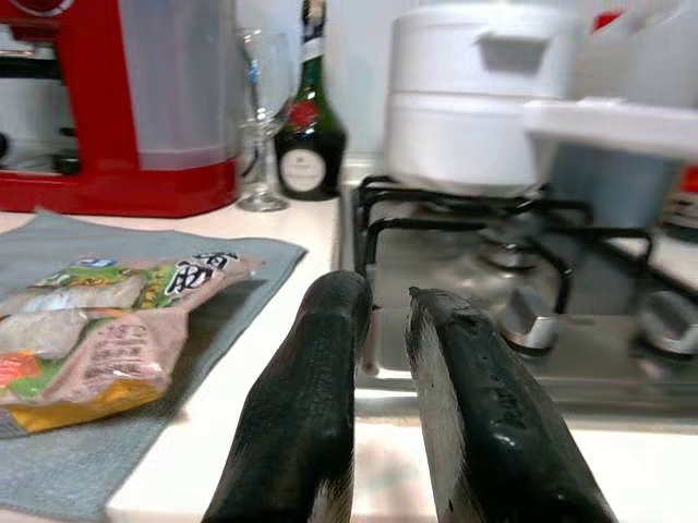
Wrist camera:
Pixel (454, 138) sits 40.4 cm from the camera.
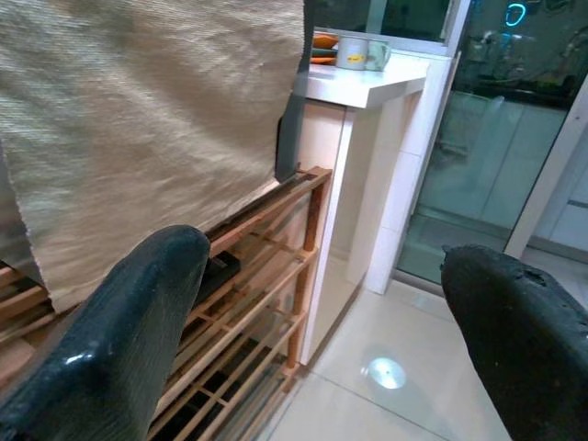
Pixel (356, 103) sits 65.7 cm from the camera.
